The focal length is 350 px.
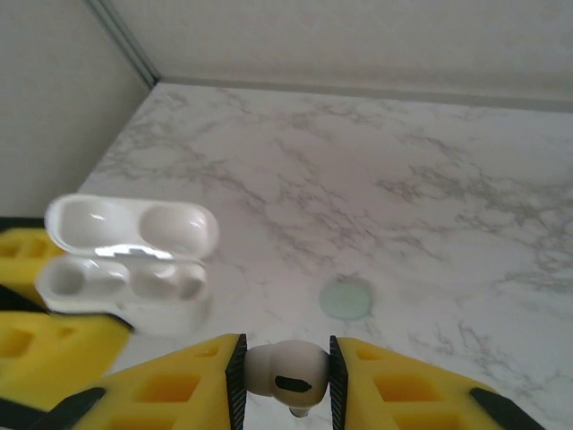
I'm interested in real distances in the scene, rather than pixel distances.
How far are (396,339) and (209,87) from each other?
60.7cm

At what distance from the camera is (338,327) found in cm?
42.1

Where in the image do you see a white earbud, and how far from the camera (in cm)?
(286, 375), 8.3 cm

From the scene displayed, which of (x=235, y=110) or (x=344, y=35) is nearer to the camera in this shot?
(x=344, y=35)

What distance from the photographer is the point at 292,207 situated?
0.526 meters

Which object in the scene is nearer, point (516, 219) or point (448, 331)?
point (448, 331)

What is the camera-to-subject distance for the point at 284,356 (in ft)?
0.280

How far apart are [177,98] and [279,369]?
757 mm

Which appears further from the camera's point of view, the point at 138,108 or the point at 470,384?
the point at 138,108

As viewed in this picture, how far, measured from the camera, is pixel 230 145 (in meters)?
0.629

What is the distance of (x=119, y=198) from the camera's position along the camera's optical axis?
12.7cm

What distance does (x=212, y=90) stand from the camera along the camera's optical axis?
2.391ft

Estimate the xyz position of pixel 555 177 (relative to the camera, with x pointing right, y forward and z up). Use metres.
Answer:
(0.341, 0.441, 0.047)

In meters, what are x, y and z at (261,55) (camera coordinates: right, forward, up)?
(-0.049, 0.660, 0.302)

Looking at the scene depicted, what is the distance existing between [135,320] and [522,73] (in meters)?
0.597

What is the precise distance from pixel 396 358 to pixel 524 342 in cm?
37.9

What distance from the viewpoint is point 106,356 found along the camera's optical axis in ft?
0.406

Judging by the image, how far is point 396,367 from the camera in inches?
2.81
